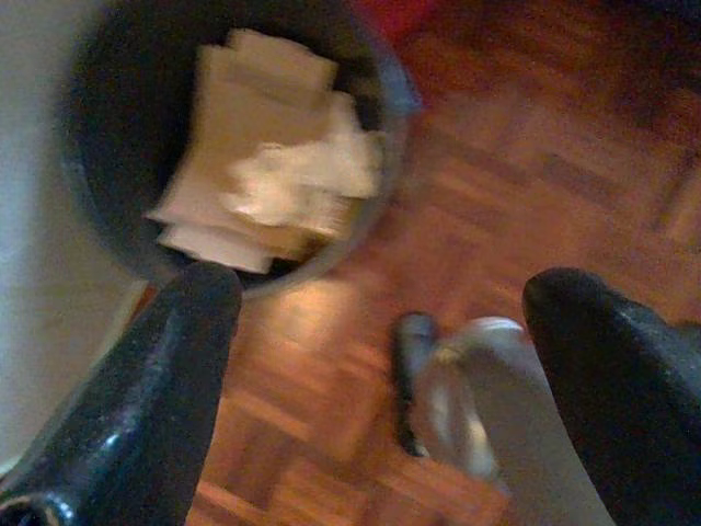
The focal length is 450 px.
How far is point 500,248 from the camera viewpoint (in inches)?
24.56

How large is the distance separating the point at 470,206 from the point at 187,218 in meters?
0.382

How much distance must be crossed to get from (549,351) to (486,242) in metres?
0.556

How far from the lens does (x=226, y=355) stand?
0.089 meters

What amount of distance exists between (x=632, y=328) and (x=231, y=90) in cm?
48.9

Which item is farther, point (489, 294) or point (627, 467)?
point (489, 294)

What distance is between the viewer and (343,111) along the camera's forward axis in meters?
0.464

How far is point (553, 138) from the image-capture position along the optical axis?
61.8 cm

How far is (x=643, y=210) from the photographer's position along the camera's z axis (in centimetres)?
60.9

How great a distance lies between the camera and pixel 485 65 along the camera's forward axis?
2.053 feet

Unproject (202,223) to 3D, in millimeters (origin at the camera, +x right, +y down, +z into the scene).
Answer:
(-151, -41, 445)

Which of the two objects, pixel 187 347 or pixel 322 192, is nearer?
pixel 187 347

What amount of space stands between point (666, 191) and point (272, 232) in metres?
0.543

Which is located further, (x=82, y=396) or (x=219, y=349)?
(x=219, y=349)

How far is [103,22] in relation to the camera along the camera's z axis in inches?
14.98

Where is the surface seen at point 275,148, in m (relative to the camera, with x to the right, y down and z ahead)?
(-0.083, -0.124, 0.479)

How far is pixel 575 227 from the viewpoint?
0.616 meters
